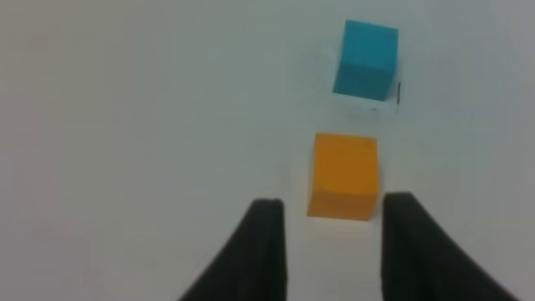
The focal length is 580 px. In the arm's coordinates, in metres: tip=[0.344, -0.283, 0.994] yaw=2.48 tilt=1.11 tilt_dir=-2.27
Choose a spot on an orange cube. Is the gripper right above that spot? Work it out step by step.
Orange cube: at (344, 176)
Spot straight below the gripper: below the picture
Error right in the picture: about 0.039 m
Error up in the picture: about 0.128 m
Picture right, in the arm's axes = (cos(yaw), sin(yaw)) = (cos(2.48), sin(2.48)) = (-0.789, 0.614)
Picture up, in the arm's axes = (-sin(yaw), cos(yaw)) = (-0.614, -0.789)
Move = error right * picture right + error up * picture up = 0.039 * (-0.789, 0.614) + 0.128 * (-0.614, -0.789) = (-0.109, -0.077) m
Target = tip + move = (0.344, -0.283) + (-0.109, -0.077) = (0.235, -0.360) m
Length of the move = sqrt((-0.109)^2 + (-0.077)^2) = 0.133 m
Lined up (within 0.02 m)? 0.133 >= 0.02, so no
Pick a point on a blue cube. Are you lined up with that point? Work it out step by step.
Blue cube: at (366, 61)
Spot straight below the gripper: below the picture
Error right in the picture: about 0.060 m
Error up in the picture: about 0.221 m
Picture right, in the arm's axes = (cos(yaw), sin(yaw)) = (cos(2.48), sin(2.48)) = (-0.789, 0.614)
Picture up, in the arm's axes = (-sin(yaw), cos(yaw)) = (-0.614, -0.789)
Move = error right * picture right + error up * picture up = 0.060 * (-0.789, 0.614) + 0.221 * (-0.614, -0.789) = (-0.183, -0.138) m
Target = tip + move = (0.344, -0.283) + (-0.183, -0.138) = (0.161, -0.421) m
Length of the move = sqrt((-0.183)^2 + (-0.138)^2) = 0.229 m
Lined up (within 0.02 m)? 0.229 >= 0.02, so no
